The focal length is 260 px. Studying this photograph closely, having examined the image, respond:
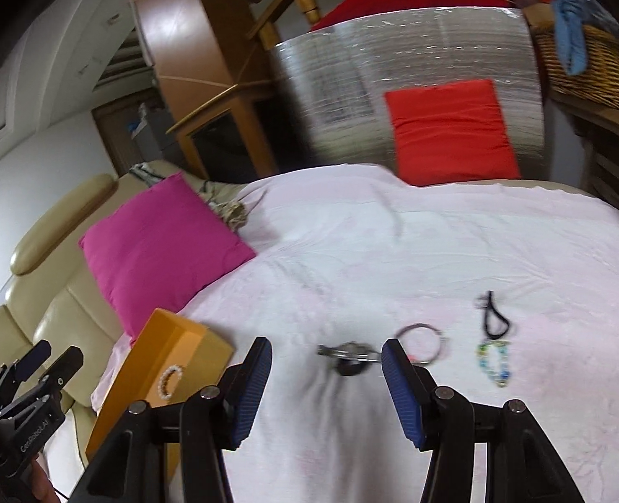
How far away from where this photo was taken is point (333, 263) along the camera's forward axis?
0.47m

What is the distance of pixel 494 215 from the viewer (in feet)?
1.36

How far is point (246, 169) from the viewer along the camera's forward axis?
3.311ft

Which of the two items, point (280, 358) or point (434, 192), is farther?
point (434, 192)

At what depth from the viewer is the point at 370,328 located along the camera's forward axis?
32.2 cm

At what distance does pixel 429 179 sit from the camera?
2.254 feet

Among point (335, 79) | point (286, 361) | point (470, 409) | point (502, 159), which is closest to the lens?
point (470, 409)

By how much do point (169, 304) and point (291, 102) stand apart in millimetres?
895

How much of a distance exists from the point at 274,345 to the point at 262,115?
2.871 ft

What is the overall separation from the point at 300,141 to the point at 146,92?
4707 millimetres

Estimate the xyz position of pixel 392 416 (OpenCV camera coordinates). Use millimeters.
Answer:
(84, 168, 215)

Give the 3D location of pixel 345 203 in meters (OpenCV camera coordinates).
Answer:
(0.085, -0.113, 0.599)

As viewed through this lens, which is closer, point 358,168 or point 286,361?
point 286,361

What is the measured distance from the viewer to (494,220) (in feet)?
1.32

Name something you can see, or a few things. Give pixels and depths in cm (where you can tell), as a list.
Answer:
- thin silver bangle (423, 343)
- metal clip (348, 354): 30.3 cm
- blue-green bead string (496, 364)
- red cushion (450, 131): 65.4 cm
- black cord (494, 315)
- white bedsheet (404, 252): 42.2 cm

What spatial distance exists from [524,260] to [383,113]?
2.595 feet

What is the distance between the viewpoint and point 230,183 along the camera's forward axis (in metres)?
1.00

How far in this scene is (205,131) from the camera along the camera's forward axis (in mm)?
936
